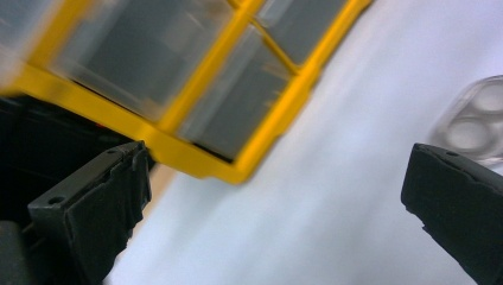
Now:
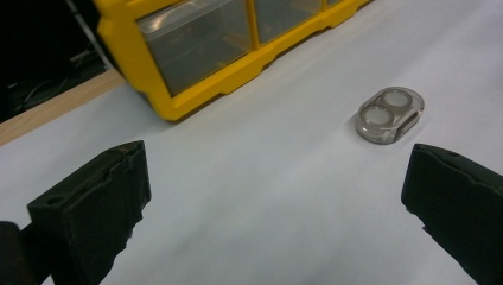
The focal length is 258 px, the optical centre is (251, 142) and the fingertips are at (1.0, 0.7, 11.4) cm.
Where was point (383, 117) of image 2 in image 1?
[480, 137]
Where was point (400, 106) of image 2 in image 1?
[500, 110]
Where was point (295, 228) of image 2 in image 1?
out of view
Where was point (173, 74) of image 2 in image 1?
[225, 140]
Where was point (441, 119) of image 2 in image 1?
out of view
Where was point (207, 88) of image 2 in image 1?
[263, 137]
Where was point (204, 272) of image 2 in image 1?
out of view
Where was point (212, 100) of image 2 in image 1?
[272, 147]
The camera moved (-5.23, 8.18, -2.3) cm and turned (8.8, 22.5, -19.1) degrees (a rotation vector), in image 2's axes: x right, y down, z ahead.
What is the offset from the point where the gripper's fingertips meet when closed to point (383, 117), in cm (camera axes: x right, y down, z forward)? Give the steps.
In image 1: (480, 137)
Lens distortion: small
With the camera's turn undone = (480, 137) rotated by (-8.8, -22.5, 19.1) degrees = (331, 220)
Shift in y = 220 - 117 = 103 px
Pixels from centre = 220 - 142 = 78 px
Depth = (focal length · move down - pixels from centre · move ahead) / shift = (258 · 8.18 - 78 · (-2.3)) / 103 = (2110.44 - (-179.4)) / 103 = 2289.84 / 103 = 22.2 cm
Right of the camera = (x - centre x) · depth / focal length = (383 - 251) · 22.2 / 258 = 11.4 cm
Down from the camera = (y - centre y) · depth / focal length = (117 - 142) · 22.2 / 258 = -2.2 cm
Offset = (right, down, depth) - fingertips = (11.4, -2.2, 22.2) - (1.0, 0.7, 11.4) = (10.4, -2.9, 10.8) cm
Between the fingers? no
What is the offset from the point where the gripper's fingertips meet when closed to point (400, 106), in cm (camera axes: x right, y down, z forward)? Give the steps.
In image 1: (500, 110)
Lens distortion: small
With the camera's turn undone = (500, 110) rotated by (-8.8, -22.5, 19.1) degrees = (347, 203)
Shift in y = 203 - 106 = 97 px
Pixels from centre = 203 - 142 = 61 px
Depth = (focal length · move down - pixels from centre · move ahead) / shift = (258 · 8.18 - 61 · (-2.3)) / 97 = (2110.44 - (-140.3)) / 97 = 2250.74 / 97 = 23.2 cm
Right of the camera = (x - centre x) · depth / focal length = (400 - 251) · 23.2 / 258 = 13.4 cm
Down from the camera = (y - centre y) · depth / focal length = (106 - 142) · 23.2 / 258 = -3.2 cm
Offset = (right, down, depth) - fingertips = (13.4, -3.2, 23.2) - (1.0, 0.7, 11.4) = (12.4, -3.9, 11.8) cm
Between the fingers? no
